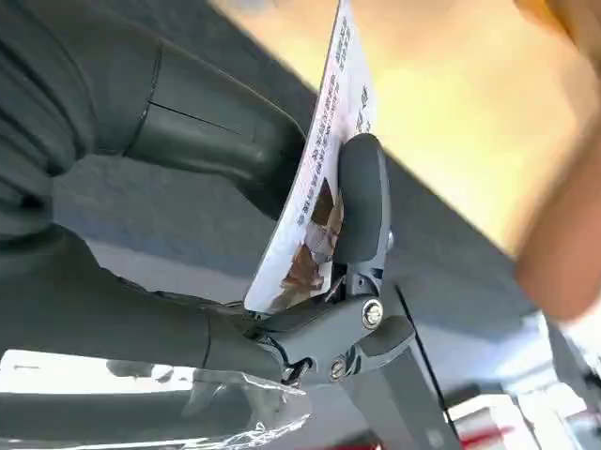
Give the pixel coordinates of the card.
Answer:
(314, 201)

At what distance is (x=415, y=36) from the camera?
0.816 ft

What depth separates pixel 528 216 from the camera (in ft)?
1.461

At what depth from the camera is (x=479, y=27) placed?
0.251m

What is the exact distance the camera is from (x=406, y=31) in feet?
0.805
